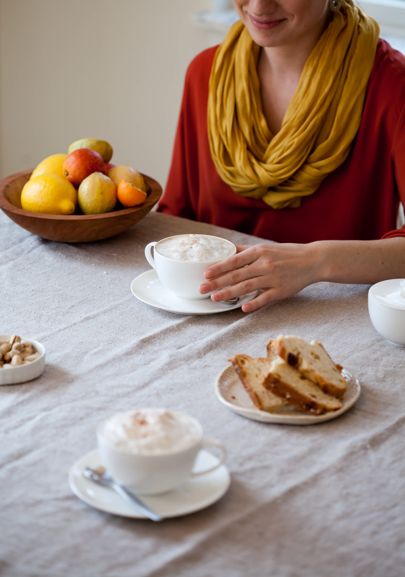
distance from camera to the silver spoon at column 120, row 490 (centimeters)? I'd estimate 78.5cm.
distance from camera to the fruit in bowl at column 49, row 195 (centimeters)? I'd estimate 134.0cm.
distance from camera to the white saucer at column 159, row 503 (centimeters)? I'd estimate 78.0cm.
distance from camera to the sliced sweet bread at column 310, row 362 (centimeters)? I'd estimate 95.0cm.
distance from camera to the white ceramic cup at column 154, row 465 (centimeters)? I'd estimate 75.0cm.
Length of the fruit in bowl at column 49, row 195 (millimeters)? Approximately 91mm.
